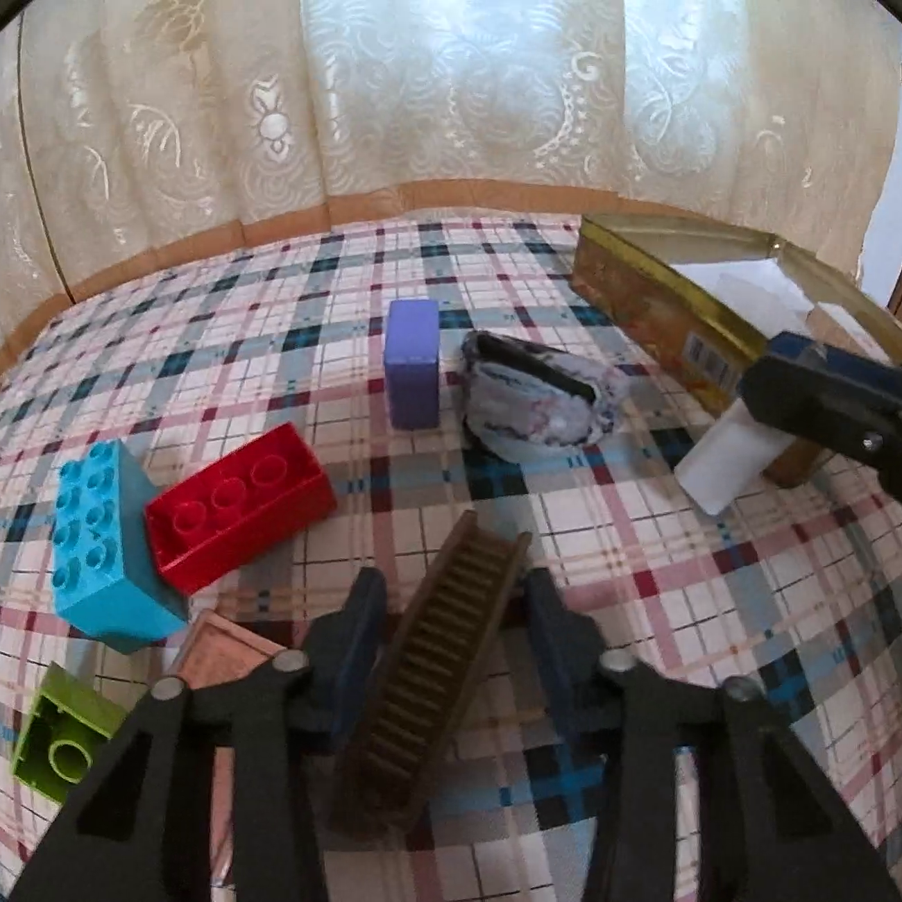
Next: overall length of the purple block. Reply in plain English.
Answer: 5.3 centimetres end to end.
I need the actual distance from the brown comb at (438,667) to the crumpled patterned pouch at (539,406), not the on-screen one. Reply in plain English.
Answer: It comes to 8.9 centimetres.
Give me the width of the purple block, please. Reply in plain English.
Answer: It measures about 1.9 centimetres.
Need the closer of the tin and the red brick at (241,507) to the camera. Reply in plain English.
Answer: The nearer one is the red brick.
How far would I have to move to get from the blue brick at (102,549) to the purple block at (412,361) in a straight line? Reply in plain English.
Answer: Approximately 11.6 centimetres.
